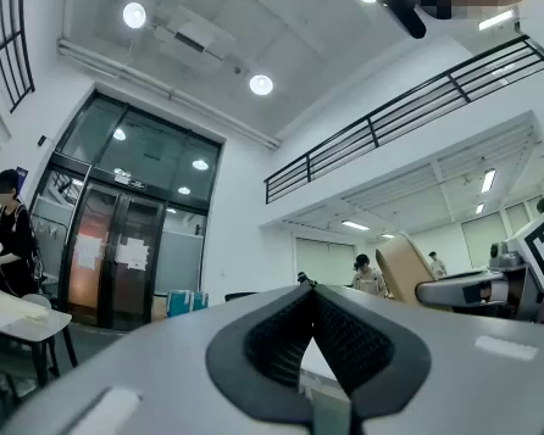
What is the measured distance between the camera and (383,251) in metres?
0.223

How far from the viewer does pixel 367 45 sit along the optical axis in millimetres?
2522

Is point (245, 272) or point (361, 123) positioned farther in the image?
point (245, 272)

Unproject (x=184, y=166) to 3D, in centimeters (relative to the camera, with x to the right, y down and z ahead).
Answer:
(-203.1, -112.6, 407.5)

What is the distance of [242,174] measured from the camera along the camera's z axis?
454.9 cm

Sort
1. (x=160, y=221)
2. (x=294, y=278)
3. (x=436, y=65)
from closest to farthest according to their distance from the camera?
(x=436, y=65), (x=160, y=221), (x=294, y=278)

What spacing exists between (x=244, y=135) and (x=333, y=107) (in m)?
2.492

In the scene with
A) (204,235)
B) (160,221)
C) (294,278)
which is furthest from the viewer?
(294,278)

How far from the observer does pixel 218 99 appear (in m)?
4.321

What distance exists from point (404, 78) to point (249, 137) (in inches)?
153.42

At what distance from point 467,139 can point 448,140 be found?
245 millimetres

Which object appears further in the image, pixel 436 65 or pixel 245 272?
pixel 245 272

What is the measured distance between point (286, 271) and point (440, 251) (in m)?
5.607

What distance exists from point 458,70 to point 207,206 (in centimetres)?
525.9

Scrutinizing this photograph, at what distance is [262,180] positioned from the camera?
4.866 meters

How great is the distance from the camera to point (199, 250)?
12.665 ft

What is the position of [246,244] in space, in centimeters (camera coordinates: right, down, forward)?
(-56.6, 60.3, 420.8)

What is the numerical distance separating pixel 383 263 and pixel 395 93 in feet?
11.709

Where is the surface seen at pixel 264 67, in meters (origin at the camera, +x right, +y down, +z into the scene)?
(-0.339, -3.482, 3.555)

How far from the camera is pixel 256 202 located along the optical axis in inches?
181.51

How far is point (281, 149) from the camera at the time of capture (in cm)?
481.9

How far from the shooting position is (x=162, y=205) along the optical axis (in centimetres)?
357.6

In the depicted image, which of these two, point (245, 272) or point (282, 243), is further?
point (282, 243)
